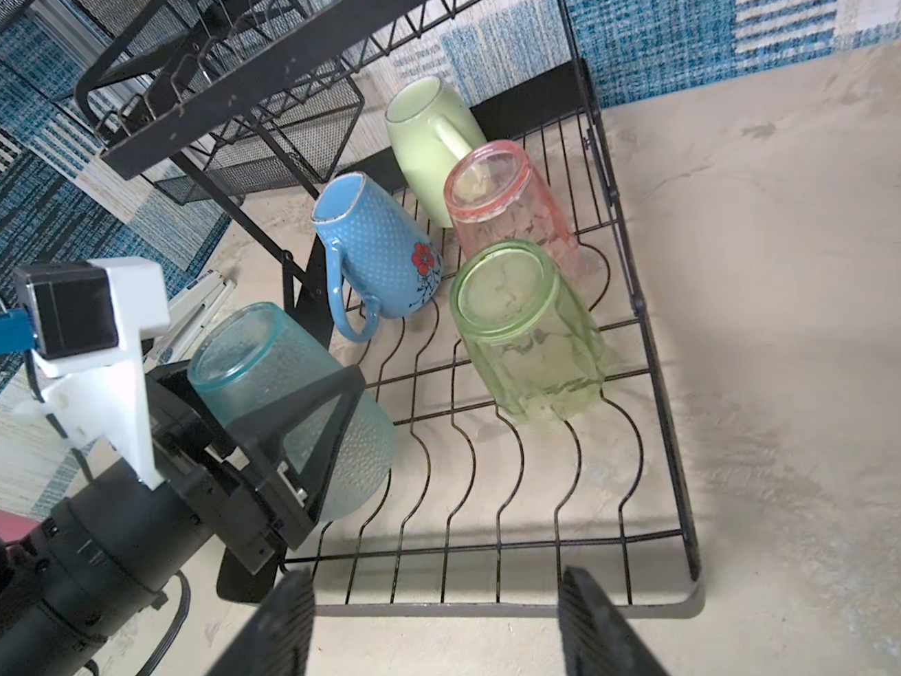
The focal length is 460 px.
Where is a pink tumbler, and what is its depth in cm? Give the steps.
Pixel: (504, 205)
Endpoints: (461, 247), (553, 198)
Apparent size = sqrt((553 - 461)^2 + (247 - 198)^2) = 104 px
True size ≈ 7.0 cm
Distance from the camera = focal length * true size / apparent size = 460 * 7.0 / 104 = 31.0 cm
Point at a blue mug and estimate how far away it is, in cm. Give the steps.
Pixel: (384, 256)
Endpoints: (328, 274), (414, 220)
Apparent size = sqrt((414 - 328)^2 + (274 - 220)^2) = 102 px
True size ≈ 8.3 cm
Distance from the camera = focal length * true size / apparent size = 460 * 8.3 / 102 = 37.4 cm
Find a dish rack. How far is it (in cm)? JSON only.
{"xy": [504, 500], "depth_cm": 31.5}
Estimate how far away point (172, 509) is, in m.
0.215
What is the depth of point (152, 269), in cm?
19.8
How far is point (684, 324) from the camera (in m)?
0.317
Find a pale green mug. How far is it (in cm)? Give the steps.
Pixel: (435, 133)
Endpoints: (402, 172), (478, 126)
Apparent size = sqrt((478 - 402)^2 + (172 - 126)^2) = 89 px
True size ≈ 7.4 cm
Distance from the camera = focal length * true size / apparent size = 460 * 7.4 / 89 = 38.2 cm
